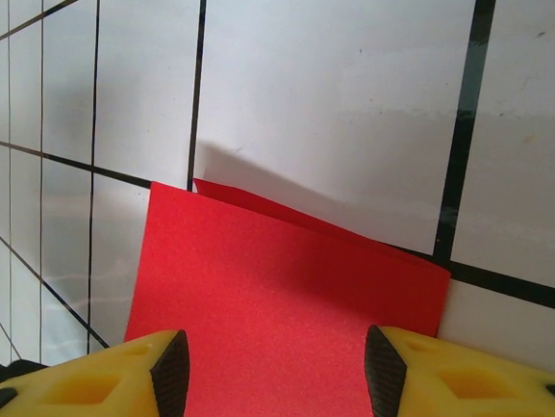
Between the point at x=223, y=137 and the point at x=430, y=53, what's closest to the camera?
Looking at the point at x=223, y=137 and the point at x=430, y=53, the camera sits closer to the point at x=430, y=53.
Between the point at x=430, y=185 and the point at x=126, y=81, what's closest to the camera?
Looking at the point at x=430, y=185 and the point at x=126, y=81, the camera sits closer to the point at x=430, y=185.
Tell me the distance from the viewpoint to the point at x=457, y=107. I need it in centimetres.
The distance from the camera to the point at x=457, y=107 is 8.3 cm.
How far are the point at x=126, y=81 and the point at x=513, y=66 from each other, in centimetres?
As the crow flies, the point at x=126, y=81 to the point at x=513, y=66 is 16.8 cm.
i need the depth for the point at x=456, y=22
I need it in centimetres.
Measured from the camera, the point at x=456, y=22 is 8.2 cm away.
